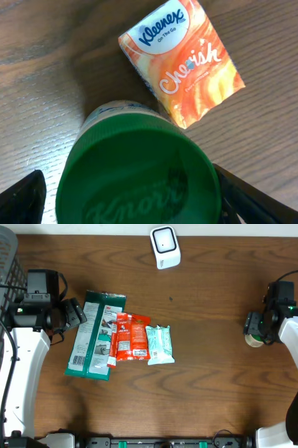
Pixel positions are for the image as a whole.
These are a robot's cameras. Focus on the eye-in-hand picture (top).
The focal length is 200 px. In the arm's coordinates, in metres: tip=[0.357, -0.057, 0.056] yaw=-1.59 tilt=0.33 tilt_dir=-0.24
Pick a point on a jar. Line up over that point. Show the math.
Jar: pixel (137, 171)
Going straight down, the gripper lands at: (120, 185)
Error right in the image ≈ 0.005 m
Error up in the image ≈ 0.015 m
Image right, in the arm's axes = (cos(yaw), sin(yaw)) = (cos(-1.59), sin(-1.59)) = (-0.019, -1.000)
Image up, in the arm's axes = (-sin(yaw), cos(yaw)) = (1.000, -0.019)
Move = error right × image right + error up × image up = 0.005 × (-0.019, -1.000) + 0.015 × (1.000, -0.019) = (0.015, -0.005) m
Goal = tip + move = (0.357, -0.057) + (0.015, -0.005) = (0.372, -0.062) m
Distance to move = √(0.015² + (-0.005)²) = 0.016 m
Lined up already (within 0.02 m)? 0.016 < 0.02, so yes
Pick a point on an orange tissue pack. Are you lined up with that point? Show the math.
Orange tissue pack: pixel (181, 59)
Going straight down, the gripper lands at: (120, 185)
Error right in the image ≈ 0.041 m
Error up in the image ≈ 0.063 m
Image right, in the arm's axes = (cos(yaw), sin(yaw)) = (cos(-1.59), sin(-1.59)) = (-0.019, -1.000)
Image up, in the arm's axes = (-sin(yaw), cos(yaw)) = (1.000, -0.019)
Move = error right × image right + error up × image up = 0.041 × (-0.019, -1.000) + 0.063 × (1.000, -0.019) = (0.062, -0.042) m
Goal = tip + move = (0.357, -0.057) + (0.062, -0.042) = (0.419, -0.099) m
Distance to move = √(0.062² + (-0.042)²) = 0.075 m
Lined up (within 0.02 m)? 0.075 ≥ 0.02, so no
